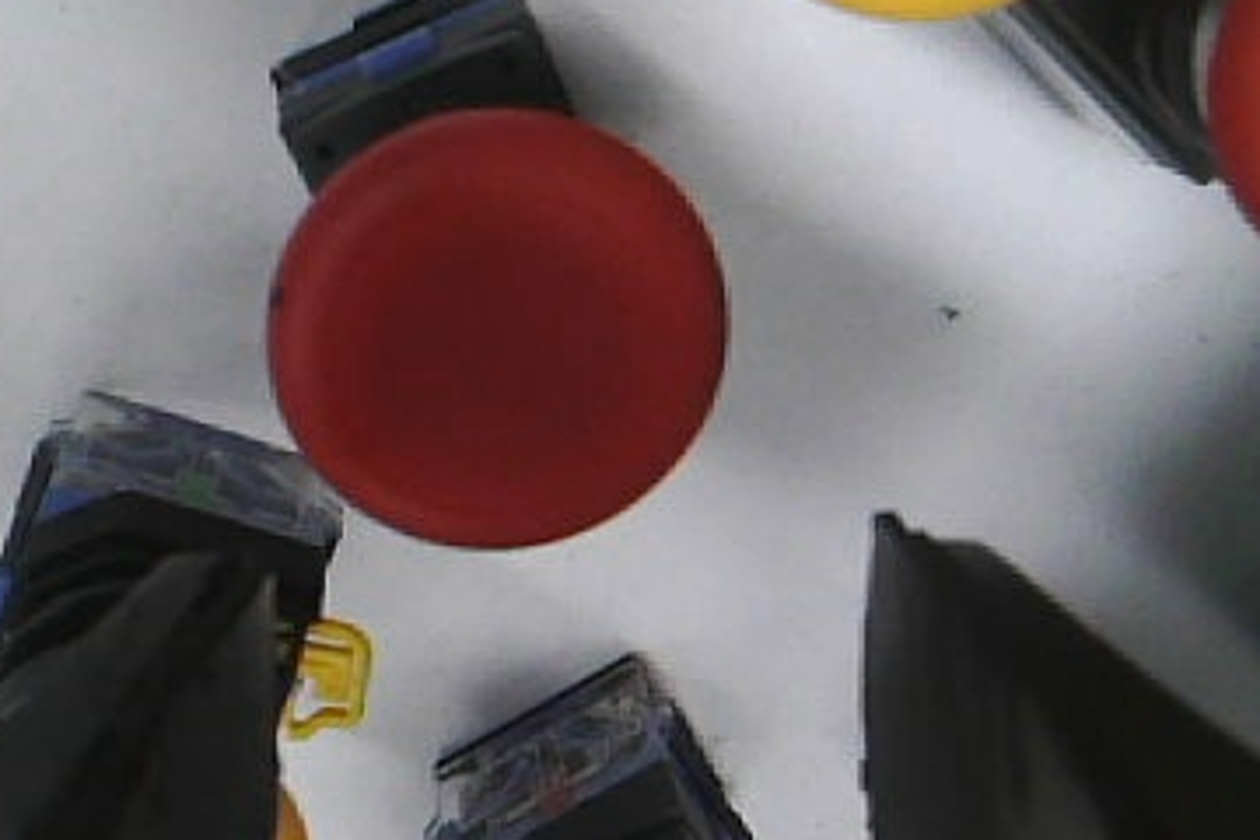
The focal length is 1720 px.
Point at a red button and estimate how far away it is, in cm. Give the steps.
Pixel: (498, 309)
Edges: (271, 327), (726, 327)
Size in the image = 726 - 271 = 455 px
Real size ≈ 3.8 cm
Distance from the camera = focal length · real size / size in the image = 1720 · 3.8 / 455 = 14.4 cm
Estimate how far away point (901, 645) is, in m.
0.116
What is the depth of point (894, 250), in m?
0.227
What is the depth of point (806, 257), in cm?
22.6
